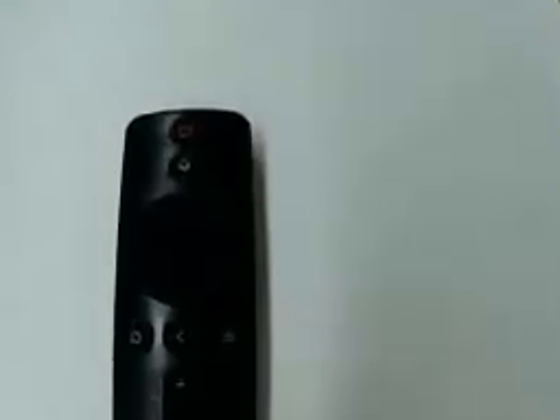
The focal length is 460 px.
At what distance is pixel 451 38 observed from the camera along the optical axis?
0.613ft

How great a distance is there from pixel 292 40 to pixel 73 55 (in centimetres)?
8.3

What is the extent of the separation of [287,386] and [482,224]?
0.09 m

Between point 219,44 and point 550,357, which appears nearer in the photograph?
point 550,357

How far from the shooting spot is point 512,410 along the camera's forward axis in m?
0.13

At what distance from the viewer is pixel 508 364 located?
138 millimetres

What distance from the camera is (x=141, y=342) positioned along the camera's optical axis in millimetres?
103

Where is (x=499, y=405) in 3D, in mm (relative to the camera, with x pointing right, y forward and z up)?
(76, 133, -59)

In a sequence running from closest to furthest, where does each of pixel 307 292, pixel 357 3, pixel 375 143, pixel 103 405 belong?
1. pixel 103 405
2. pixel 307 292
3. pixel 375 143
4. pixel 357 3

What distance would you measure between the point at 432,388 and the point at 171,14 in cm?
16.5

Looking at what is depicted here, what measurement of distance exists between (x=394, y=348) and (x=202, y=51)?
0.12m

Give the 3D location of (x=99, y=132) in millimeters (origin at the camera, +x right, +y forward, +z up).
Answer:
(-60, 149, 29)

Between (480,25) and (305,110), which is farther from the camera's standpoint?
(480,25)

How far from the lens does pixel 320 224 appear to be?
0.478ft

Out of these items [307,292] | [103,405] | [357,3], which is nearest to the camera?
[103,405]

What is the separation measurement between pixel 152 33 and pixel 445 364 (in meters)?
0.16

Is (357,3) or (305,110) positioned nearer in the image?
(305,110)

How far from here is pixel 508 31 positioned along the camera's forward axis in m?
0.20

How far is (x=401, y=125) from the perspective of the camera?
164 mm

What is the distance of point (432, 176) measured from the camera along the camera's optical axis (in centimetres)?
15.8

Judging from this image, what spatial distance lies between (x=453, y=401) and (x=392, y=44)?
5.31 inches

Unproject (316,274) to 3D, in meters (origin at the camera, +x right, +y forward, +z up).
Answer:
(0.011, 0.140, -0.019)

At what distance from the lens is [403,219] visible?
150 millimetres
